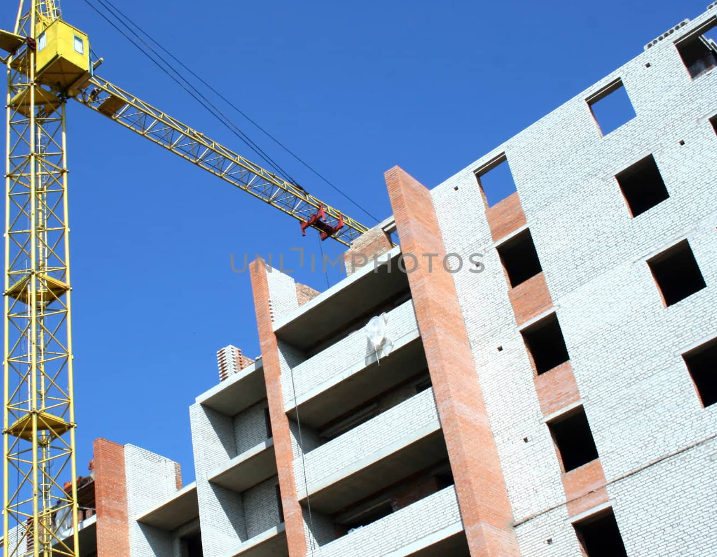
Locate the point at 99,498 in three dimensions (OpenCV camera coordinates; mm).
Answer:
(-8349, 7092, 34320)

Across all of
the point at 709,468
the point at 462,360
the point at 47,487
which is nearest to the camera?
the point at 709,468

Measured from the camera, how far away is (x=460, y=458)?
976 inches

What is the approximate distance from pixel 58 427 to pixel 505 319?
17796mm

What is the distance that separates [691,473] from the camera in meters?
22.4

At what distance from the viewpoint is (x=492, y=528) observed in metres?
24.0

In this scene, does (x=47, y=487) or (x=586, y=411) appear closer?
(x=586, y=411)

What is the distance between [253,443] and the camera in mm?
33521

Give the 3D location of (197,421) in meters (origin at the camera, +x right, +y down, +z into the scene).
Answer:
(-5.04, 4.49, 33.35)

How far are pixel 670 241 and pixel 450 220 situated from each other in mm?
7113

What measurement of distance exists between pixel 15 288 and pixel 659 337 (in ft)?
80.1

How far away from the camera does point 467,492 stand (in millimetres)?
24312

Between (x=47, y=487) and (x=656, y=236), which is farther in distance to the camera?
(x=47, y=487)

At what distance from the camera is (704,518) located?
71.5ft

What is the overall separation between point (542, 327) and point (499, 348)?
1.22 metres

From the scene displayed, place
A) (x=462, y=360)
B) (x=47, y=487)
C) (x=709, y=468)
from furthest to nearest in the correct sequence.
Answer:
(x=47, y=487) → (x=462, y=360) → (x=709, y=468)

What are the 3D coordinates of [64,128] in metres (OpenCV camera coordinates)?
(-12.10, -6.17, 43.59)

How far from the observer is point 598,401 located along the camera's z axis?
24755 mm

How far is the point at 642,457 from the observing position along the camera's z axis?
2337 centimetres

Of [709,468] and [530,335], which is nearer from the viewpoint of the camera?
[709,468]

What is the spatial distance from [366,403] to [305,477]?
322 centimetres

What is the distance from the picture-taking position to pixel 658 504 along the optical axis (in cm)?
2265

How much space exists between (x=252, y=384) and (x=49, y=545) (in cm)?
915
